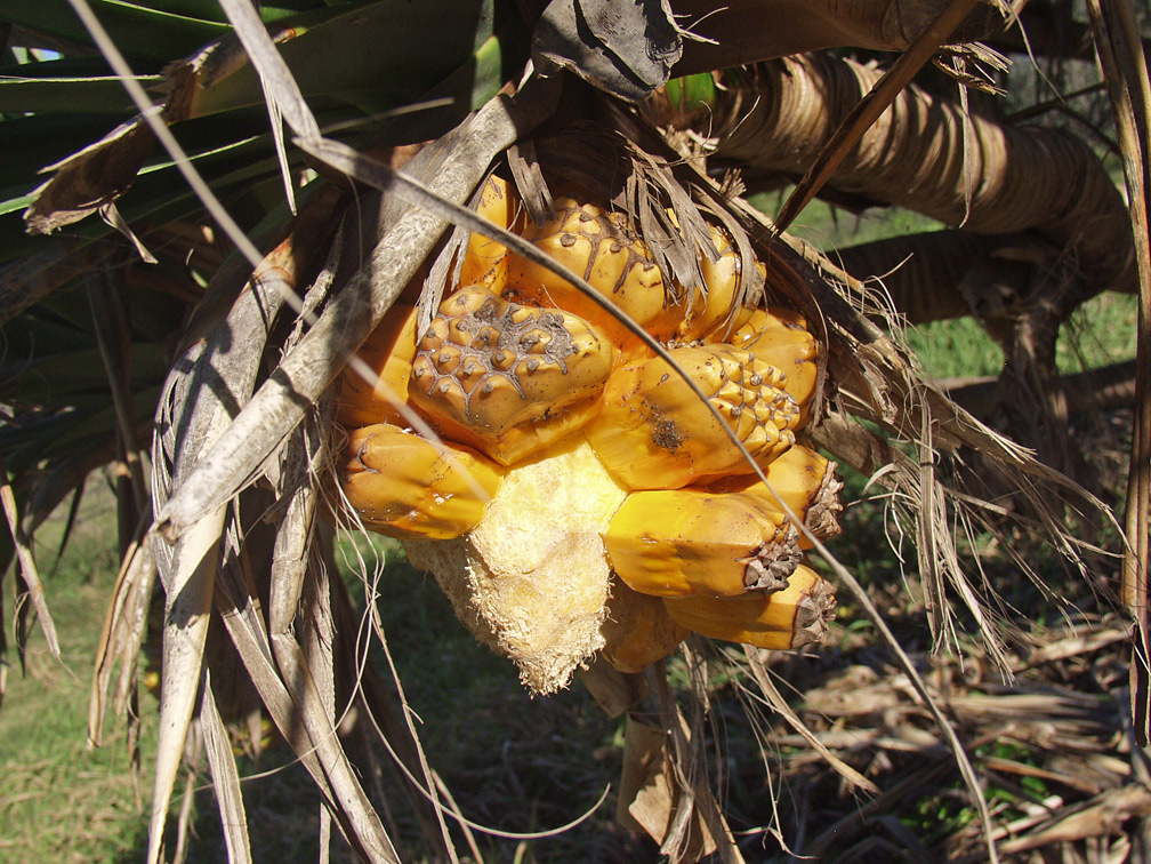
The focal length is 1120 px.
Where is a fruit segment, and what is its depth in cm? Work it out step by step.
Position in the image: (683, 425)
Opposite edges: (588, 439), (794, 400)
Size in the image = sqrt((794 - 588)**2 + (439 - 400)**2) = 210 px
Physical size ~ 7.8 cm
Depth = focal length * physical size / size in the image = 1120 * 7.8 / 210 = 41.6 cm
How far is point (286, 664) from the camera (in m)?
0.413
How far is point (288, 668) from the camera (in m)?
0.413
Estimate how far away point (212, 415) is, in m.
0.386
